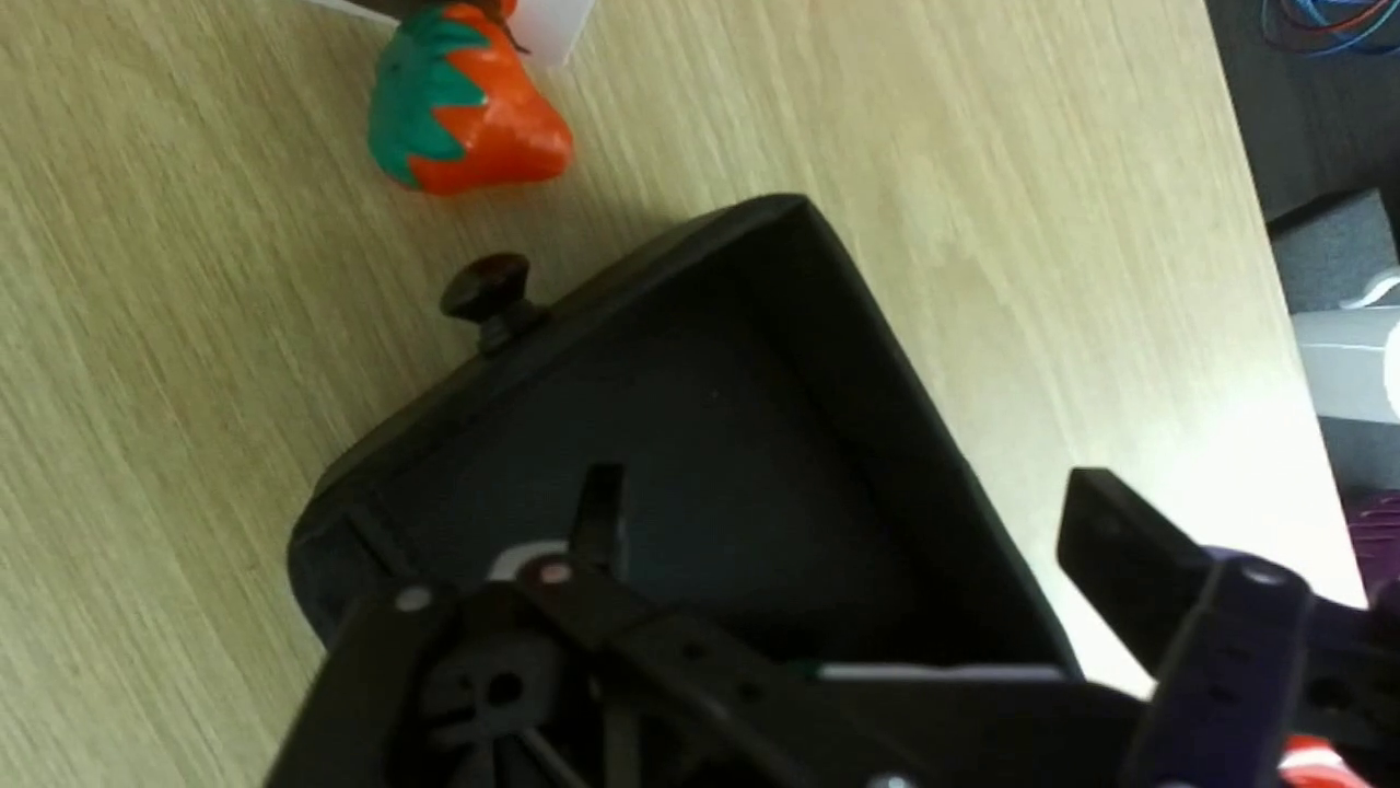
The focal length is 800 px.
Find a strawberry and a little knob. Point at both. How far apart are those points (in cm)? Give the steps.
Strawberry: at (469, 105), depth ≈ 18.3 cm
Little knob: at (487, 286), depth ≈ 18.4 cm
Gap across the image ≈ 4.1 cm
Depth gap = 18.4 − 18.3 = 0.1 cm
Straight-line distance = √(gap across the image² + depth gap²) = √(4.1² + 0.1²) = 4.1 cm
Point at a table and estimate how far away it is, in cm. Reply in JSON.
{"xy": [220, 350], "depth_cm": 20.5}
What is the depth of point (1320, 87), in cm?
110.8
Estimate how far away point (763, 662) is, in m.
0.090
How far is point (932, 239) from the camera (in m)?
0.262
